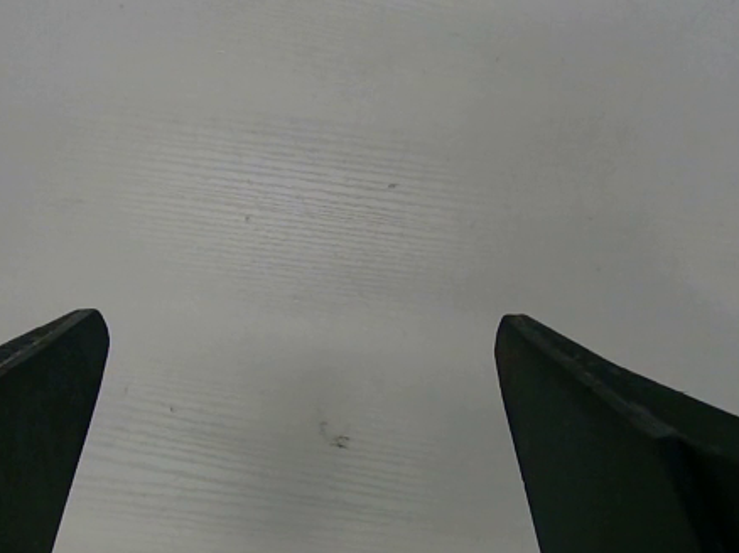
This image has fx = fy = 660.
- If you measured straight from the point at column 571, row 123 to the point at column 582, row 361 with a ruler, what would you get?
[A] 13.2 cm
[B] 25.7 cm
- B
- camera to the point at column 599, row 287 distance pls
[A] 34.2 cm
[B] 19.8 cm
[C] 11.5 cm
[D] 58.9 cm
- A
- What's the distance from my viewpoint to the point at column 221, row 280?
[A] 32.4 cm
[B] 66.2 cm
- A
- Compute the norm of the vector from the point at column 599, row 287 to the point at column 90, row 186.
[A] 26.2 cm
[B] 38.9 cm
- A
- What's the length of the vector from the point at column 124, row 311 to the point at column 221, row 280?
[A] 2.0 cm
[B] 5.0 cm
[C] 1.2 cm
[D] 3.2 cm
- B
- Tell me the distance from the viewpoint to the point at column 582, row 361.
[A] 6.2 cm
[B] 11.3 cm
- B
